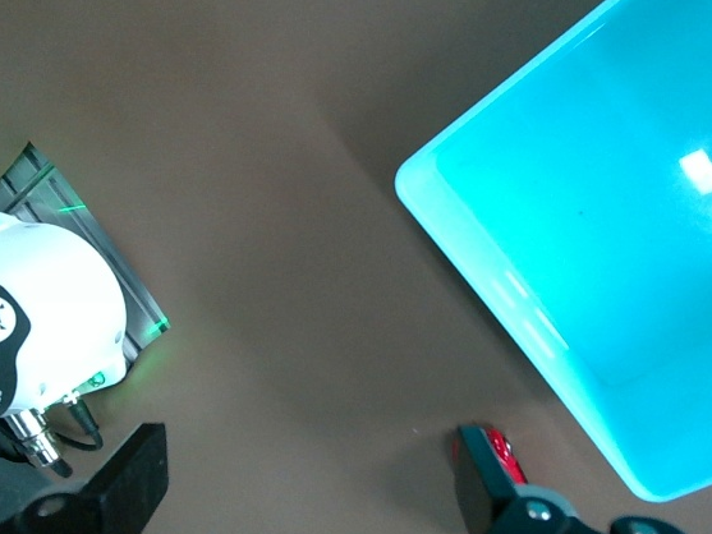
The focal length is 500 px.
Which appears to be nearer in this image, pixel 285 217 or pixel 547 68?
pixel 547 68

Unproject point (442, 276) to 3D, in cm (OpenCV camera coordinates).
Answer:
(6.5, 0.7, 37.3)

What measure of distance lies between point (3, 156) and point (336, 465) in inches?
16.00

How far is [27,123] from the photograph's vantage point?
413mm

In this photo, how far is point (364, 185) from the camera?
365mm

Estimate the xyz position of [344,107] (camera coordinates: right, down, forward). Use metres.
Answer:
(-0.008, -0.114, 0.351)

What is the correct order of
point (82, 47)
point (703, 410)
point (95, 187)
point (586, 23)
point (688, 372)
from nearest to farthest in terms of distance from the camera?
point (586, 23)
point (703, 410)
point (688, 372)
point (82, 47)
point (95, 187)

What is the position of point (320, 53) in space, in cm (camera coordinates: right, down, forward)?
(-2.5, -15.0, 34.3)

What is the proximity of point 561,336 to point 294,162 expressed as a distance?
23.6cm

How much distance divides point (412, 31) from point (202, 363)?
12.83 inches

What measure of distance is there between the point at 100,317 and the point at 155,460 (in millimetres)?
332

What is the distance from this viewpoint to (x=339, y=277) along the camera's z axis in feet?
1.287

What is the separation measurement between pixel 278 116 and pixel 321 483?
32.7 cm

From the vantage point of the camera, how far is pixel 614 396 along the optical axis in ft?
1.194

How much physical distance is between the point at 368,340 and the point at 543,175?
0.182m

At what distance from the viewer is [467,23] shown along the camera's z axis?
1.041 ft

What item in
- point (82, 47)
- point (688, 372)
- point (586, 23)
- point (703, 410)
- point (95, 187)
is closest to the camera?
point (586, 23)

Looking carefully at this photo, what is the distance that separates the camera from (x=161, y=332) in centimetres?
44.7

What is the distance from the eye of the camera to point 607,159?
324mm

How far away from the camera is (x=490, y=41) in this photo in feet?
1.041

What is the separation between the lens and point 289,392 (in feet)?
1.432

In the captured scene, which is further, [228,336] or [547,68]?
[228,336]

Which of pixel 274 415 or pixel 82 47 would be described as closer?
pixel 82 47
